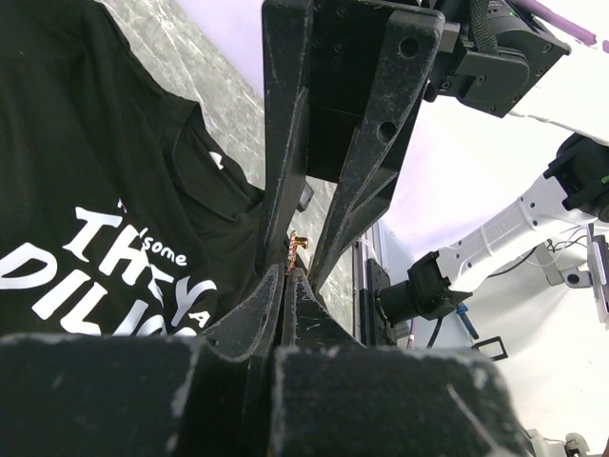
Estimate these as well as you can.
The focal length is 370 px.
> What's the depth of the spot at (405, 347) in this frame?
0.660m.
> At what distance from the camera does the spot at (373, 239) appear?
0.769m.
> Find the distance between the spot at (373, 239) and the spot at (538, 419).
1.041m.
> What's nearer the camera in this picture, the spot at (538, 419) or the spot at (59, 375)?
The spot at (59, 375).
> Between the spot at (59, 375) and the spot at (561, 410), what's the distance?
1.635m.
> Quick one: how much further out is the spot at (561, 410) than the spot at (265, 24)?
1.104m.
